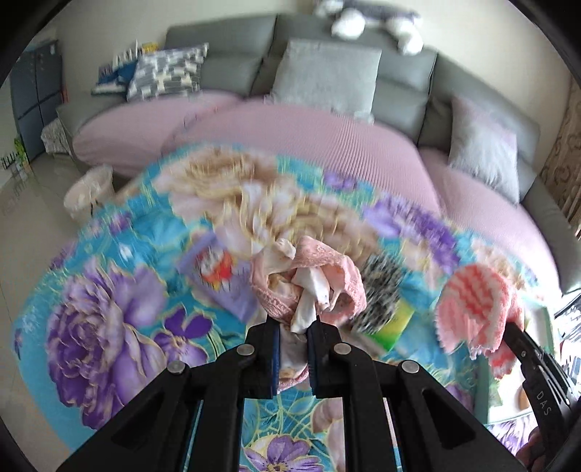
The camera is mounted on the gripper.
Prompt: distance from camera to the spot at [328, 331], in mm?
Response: ~89 mm

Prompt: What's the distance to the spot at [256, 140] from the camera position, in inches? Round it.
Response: ~19 in

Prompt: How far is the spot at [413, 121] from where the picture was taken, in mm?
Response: ~732 mm

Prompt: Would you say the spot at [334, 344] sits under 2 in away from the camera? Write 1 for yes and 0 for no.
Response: 0

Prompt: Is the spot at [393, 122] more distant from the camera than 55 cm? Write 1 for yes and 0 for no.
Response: 1

